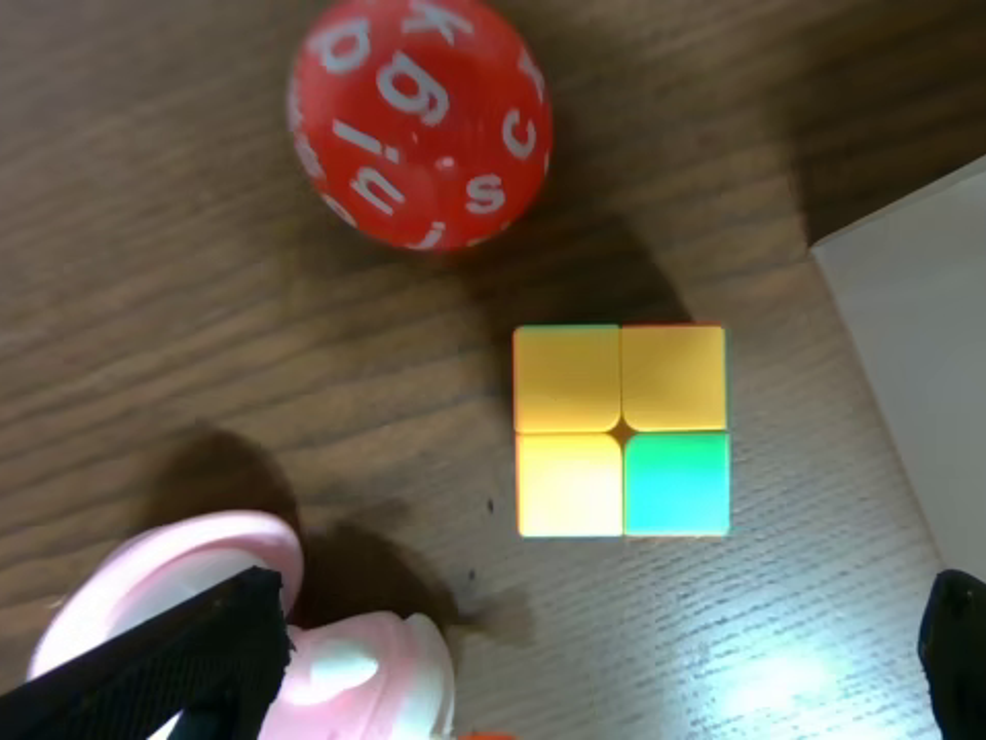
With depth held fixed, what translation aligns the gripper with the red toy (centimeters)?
left: 4, up: 6

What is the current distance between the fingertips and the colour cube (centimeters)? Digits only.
6

